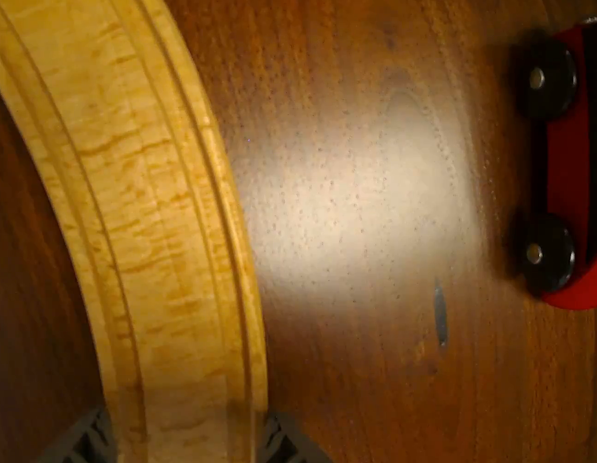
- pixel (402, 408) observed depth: 0.127 meters
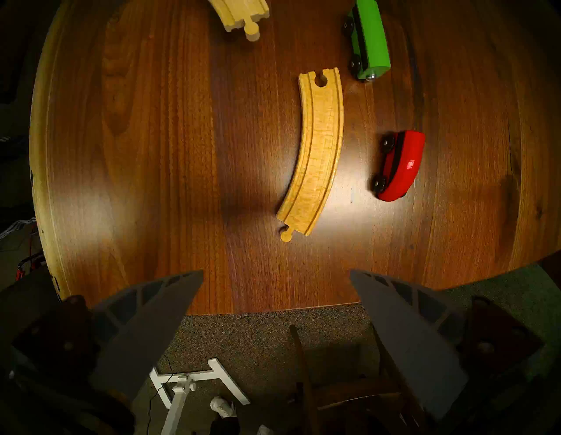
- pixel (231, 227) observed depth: 0.230 meters
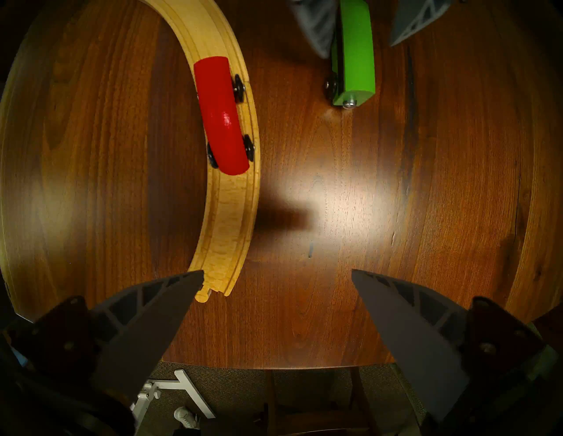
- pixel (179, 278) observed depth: 0.091 meters
